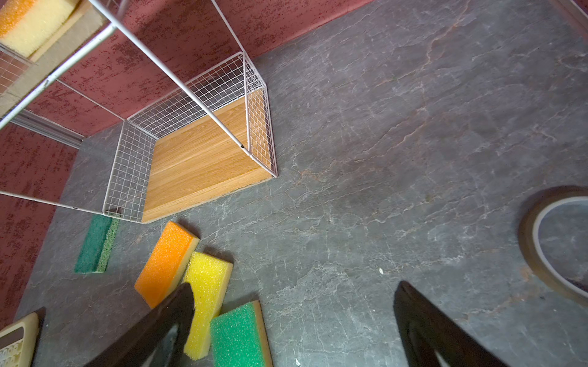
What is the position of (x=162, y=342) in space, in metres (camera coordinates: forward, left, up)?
(0.075, 0.047, -0.057)

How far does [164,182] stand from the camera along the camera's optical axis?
1.388 ft

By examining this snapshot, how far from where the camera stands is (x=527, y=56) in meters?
0.254

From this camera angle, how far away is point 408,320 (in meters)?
0.084

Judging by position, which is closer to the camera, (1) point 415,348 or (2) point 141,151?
(1) point 415,348

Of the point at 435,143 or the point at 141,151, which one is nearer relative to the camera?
the point at 435,143

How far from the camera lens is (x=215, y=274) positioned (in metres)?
0.299

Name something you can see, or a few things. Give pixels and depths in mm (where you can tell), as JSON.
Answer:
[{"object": "tape roll", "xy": [556, 245]}, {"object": "shelf", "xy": [203, 159], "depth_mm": 401}]

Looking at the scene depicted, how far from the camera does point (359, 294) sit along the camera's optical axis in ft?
0.785

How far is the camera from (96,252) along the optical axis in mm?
421

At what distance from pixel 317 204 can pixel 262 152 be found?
12.4 centimetres

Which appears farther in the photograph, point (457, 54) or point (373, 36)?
point (373, 36)

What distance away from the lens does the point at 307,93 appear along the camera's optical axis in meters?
0.374

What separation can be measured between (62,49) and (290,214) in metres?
0.264

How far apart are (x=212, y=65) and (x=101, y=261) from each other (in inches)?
18.56

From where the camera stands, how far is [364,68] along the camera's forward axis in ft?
1.128

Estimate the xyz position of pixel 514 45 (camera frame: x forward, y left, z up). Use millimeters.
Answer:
(265, -288, 160)

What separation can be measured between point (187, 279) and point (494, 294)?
1.228ft
